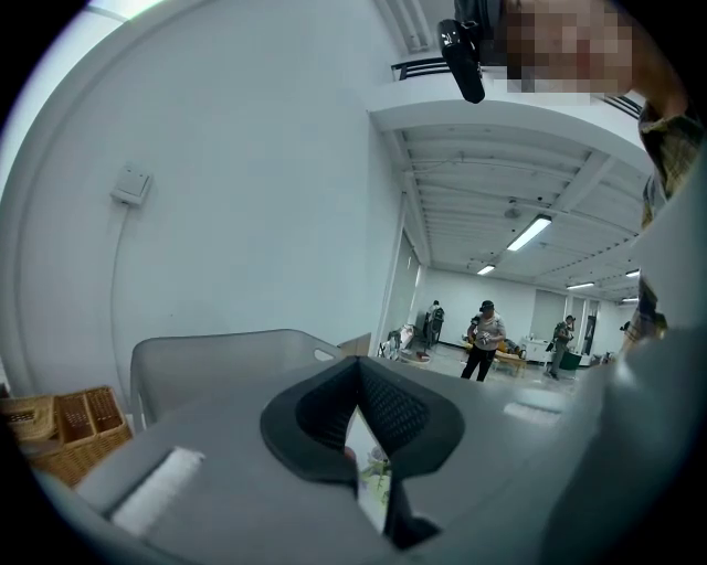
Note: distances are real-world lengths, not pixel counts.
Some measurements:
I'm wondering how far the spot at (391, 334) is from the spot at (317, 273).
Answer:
Approx. 8.7 feet.
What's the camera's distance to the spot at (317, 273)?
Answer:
Approx. 2.7 feet.
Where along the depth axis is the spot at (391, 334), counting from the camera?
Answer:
Approx. 10.0 feet.
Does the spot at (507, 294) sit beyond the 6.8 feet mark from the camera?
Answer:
Yes.
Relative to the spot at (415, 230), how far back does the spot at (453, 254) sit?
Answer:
Approx. 3.6 feet.
